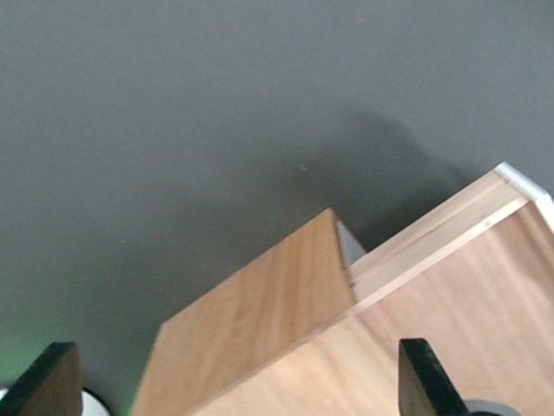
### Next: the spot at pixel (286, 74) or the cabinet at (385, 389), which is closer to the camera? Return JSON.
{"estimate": "cabinet at (385, 389)"}

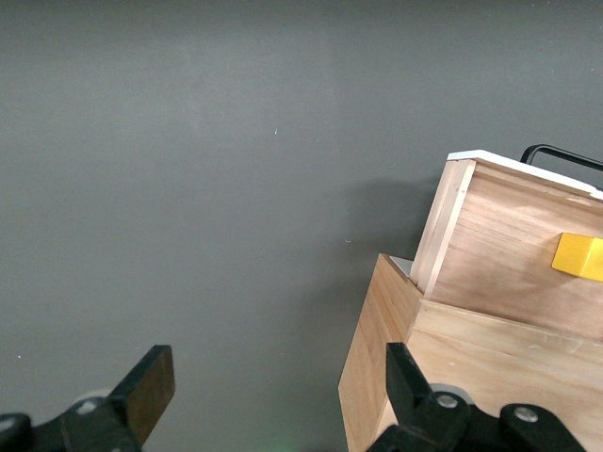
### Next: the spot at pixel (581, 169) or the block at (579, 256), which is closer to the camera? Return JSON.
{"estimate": "block at (579, 256)"}

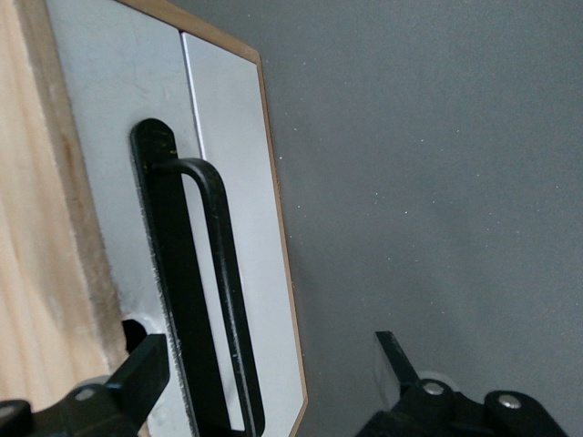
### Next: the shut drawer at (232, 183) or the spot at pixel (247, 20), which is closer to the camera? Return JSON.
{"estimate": "shut drawer at (232, 183)"}

